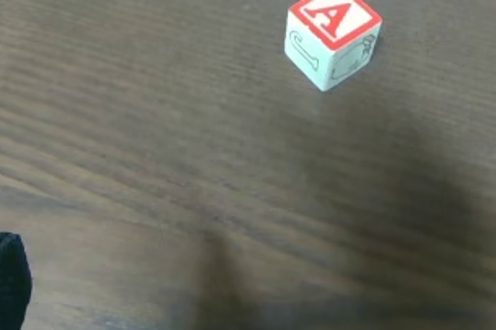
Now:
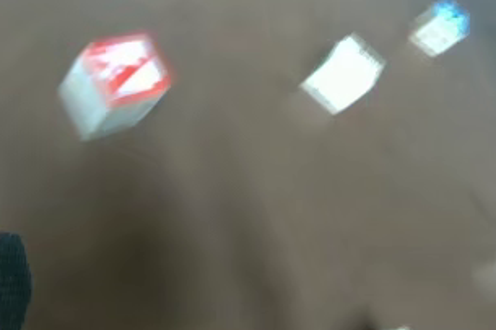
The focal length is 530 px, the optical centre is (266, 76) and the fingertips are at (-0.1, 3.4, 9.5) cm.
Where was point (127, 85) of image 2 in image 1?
[343, 25]
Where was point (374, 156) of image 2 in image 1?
out of view
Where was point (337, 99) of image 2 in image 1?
out of view
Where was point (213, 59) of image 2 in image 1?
out of view
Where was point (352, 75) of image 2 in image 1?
out of view
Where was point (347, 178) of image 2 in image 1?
out of view
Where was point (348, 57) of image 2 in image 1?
out of view
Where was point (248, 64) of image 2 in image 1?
out of view
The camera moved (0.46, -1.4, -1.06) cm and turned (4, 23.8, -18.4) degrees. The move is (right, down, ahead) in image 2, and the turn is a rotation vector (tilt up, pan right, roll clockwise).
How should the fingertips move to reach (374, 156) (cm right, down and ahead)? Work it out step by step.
Match in image 1: out of view, so can't triangulate
Depth ≈ 34.3 cm
Right of the camera = (x − centre x) × depth / focal length = (374 − 266) × 34.3 / 530 = 7.0 cm
Down from the camera = (y − centre y) × depth / focal length = (156 − 76) × 34.3 / 530 = 5.2 cm
From the fingertips = (right, down, depth) − fingertips = (7.0, 5.2, 34.3) − (-0.1, 3.4, 9.5) = (7.1, 1.8, 24.8) cm
Between the fingers? no
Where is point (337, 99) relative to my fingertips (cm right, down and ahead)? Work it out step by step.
Match in image 1: out of view, so can't triangulate
Depth ≈ 33.4 cm
Right of the camera = (x − centre x) × depth / focal length = (337 − 266) × 33.4 / 530 = 4.5 cm
Down from the camera = (y − centre y) × depth / focal length = (99 − 76) × 33.4 / 530 = 1.4 cm
From the fingertips = (right, down, depth) − fingertips = (4.5, 1.4, 33.4) − (-0.1, 3.4, 9.5) = (4.6, -2.0, 23.9) cm
Between the fingers? no
